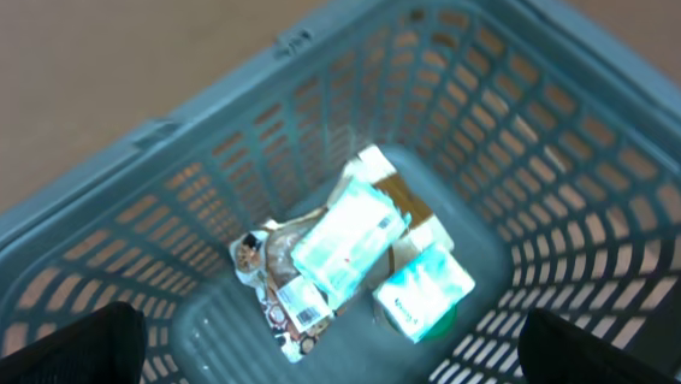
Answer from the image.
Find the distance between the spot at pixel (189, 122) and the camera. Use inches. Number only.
9.3
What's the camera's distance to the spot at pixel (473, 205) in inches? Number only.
18.3
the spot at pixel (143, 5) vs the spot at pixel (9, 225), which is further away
spot at pixel (143, 5)
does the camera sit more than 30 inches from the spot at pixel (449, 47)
Nope
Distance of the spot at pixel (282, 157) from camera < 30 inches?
Yep
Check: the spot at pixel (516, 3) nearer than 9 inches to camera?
Nope
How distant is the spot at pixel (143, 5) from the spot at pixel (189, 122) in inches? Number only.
17.0
